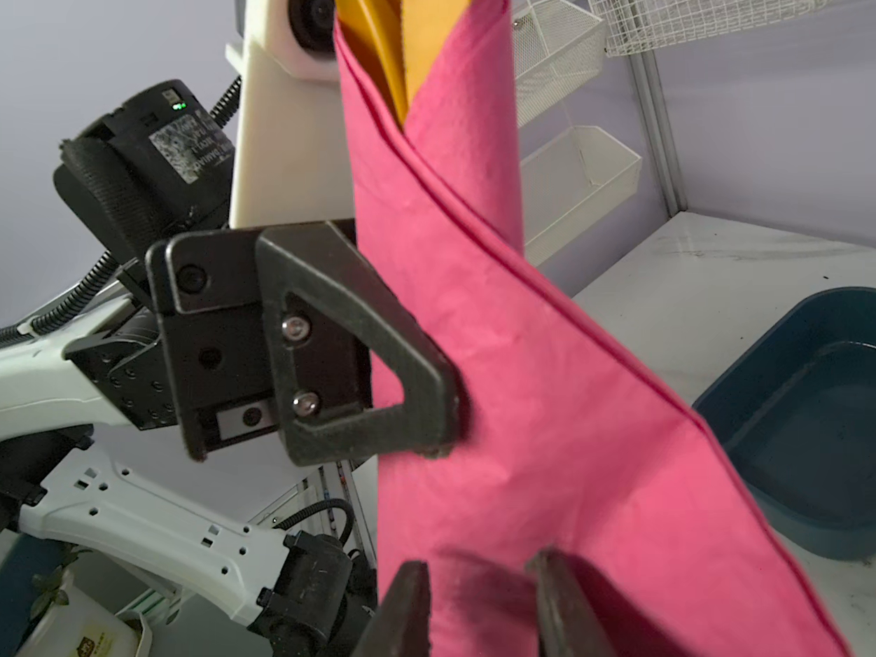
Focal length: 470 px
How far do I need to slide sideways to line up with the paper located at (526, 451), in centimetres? right 1.0 cm
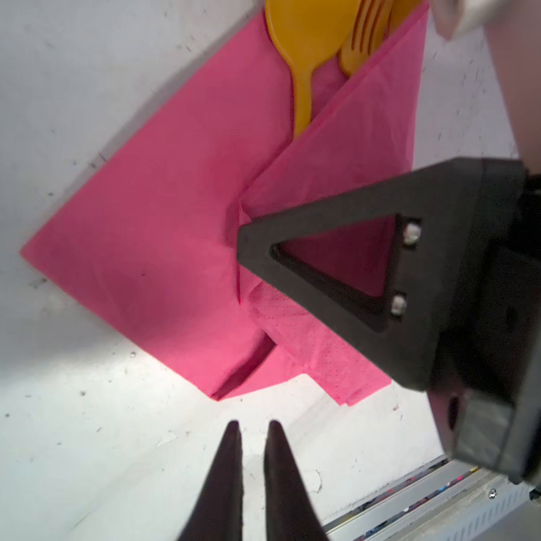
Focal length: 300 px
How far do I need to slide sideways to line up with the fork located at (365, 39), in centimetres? right 5.1 cm
